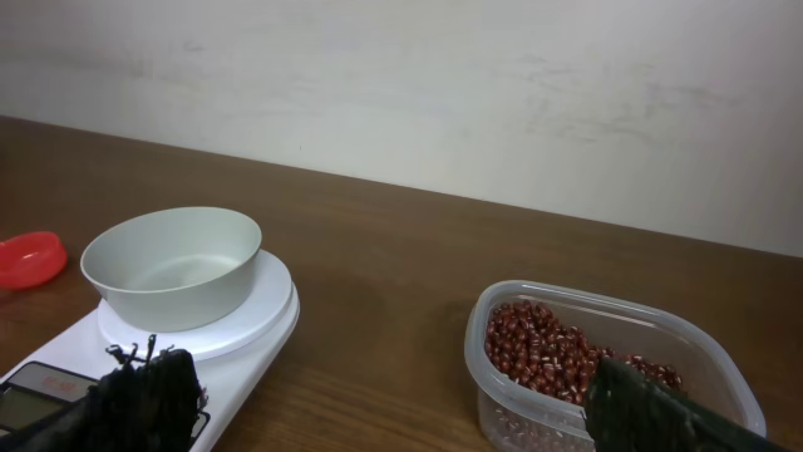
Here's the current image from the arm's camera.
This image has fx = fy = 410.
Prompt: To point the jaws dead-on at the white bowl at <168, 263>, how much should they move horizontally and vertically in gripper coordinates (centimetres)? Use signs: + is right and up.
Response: [-20, -10]

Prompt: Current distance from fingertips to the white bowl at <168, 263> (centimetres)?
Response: 32

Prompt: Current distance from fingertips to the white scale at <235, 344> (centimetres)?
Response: 23

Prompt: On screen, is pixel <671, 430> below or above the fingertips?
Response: below

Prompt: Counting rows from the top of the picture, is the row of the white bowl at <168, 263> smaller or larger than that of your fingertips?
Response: smaller

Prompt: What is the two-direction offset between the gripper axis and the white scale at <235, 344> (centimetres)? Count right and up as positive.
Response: [-12, -13]

